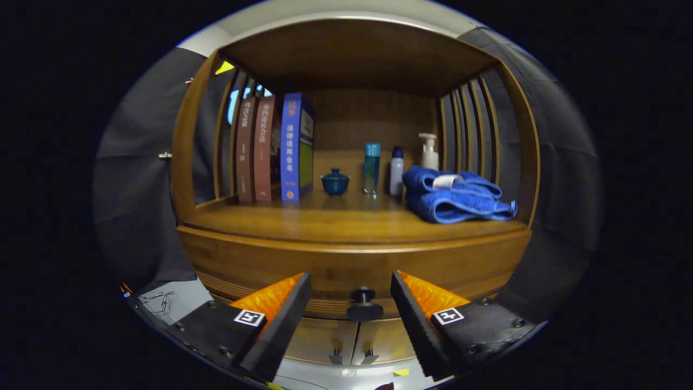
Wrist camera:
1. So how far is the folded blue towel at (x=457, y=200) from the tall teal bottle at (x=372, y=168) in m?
0.234
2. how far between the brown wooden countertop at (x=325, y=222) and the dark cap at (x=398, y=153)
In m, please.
0.283
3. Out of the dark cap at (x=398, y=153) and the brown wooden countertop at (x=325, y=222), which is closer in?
brown wooden countertop
